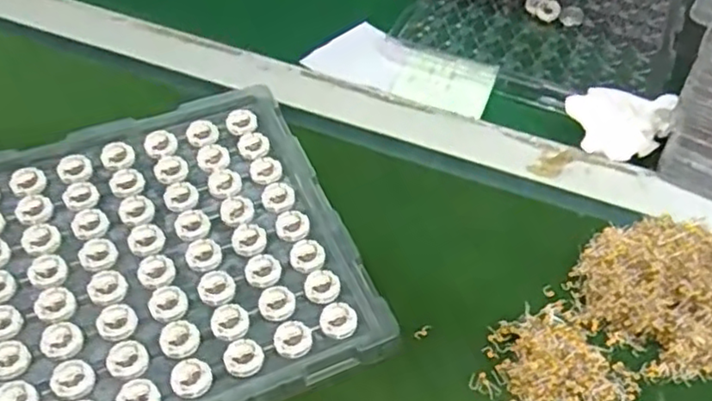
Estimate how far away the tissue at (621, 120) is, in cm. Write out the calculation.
Opposite edges: (564, 109), (674, 120)
Actual size ≈ 9.1 cm
Size in the image = sqrt((674 - 564)^2 + (120 - 109)^2) = 111 px
Focal length ≈ 670 px
Distance from the camera = focal length * actual size / size in the image = 670 * 9.1 / 111 = 54.9 cm
